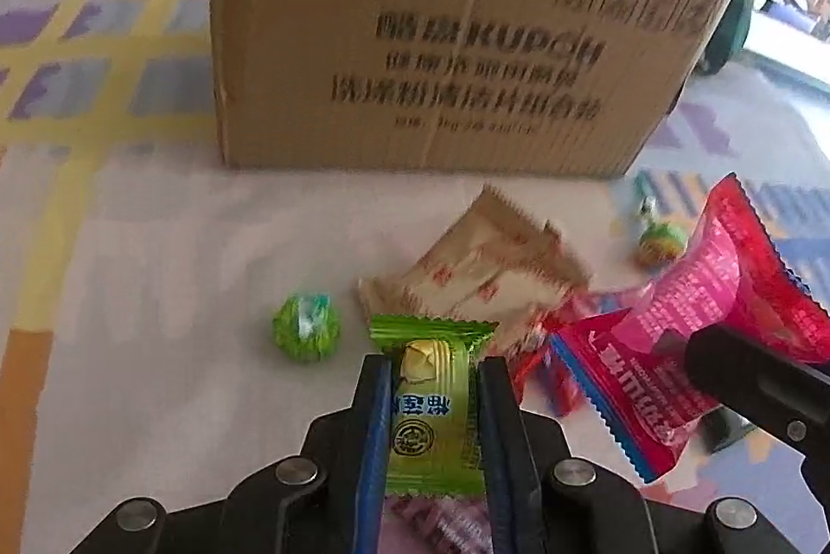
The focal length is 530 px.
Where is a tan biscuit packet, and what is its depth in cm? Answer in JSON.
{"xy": [483, 271], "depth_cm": 18.8}
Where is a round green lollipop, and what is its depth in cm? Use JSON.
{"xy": [309, 327], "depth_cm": 18.4}
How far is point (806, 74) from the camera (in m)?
2.133
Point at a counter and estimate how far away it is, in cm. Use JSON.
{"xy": [110, 305], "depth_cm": 18.9}
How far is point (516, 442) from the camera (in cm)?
8.6
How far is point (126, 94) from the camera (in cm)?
26.9
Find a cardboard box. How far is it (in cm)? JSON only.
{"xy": [440, 13], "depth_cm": 19.4}
